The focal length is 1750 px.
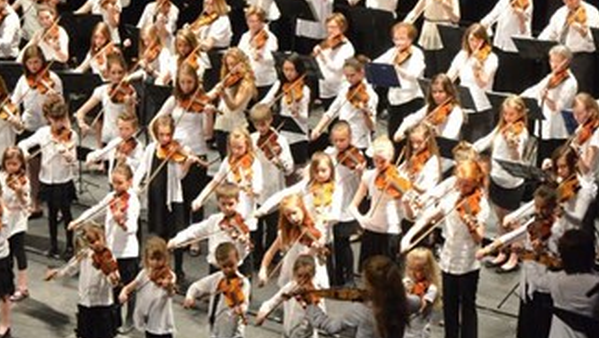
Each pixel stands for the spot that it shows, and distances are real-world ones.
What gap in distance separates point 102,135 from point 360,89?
2.39m

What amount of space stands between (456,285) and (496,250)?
0.40 meters

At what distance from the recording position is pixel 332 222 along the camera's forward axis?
12522mm

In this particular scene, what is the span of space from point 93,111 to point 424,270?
7.17m

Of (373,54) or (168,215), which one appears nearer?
(168,215)

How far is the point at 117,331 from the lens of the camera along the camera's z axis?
1207 centimetres

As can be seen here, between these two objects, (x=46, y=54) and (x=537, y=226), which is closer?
(x=537, y=226)

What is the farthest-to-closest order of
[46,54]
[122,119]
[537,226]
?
1. [46,54]
2. [122,119]
3. [537,226]

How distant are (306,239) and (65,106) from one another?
3.11 metres

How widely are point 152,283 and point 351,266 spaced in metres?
2.38

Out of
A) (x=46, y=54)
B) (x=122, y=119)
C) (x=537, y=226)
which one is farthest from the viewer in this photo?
(x=46, y=54)

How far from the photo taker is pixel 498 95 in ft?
42.8

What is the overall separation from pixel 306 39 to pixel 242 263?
18.7 ft

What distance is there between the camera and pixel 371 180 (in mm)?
12348

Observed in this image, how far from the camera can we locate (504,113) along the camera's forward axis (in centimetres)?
1261

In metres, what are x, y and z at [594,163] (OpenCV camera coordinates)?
(2.08, -0.04, 12.36)

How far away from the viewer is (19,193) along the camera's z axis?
12798 mm

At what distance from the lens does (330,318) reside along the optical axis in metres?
10.3

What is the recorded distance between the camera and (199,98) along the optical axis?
1367cm

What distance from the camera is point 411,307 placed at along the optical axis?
32.9ft

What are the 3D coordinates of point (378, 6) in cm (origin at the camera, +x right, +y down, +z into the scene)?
(73, -149, 1605)

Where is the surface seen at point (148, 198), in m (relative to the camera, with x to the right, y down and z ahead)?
(-1.18, 0.23, 13.60)
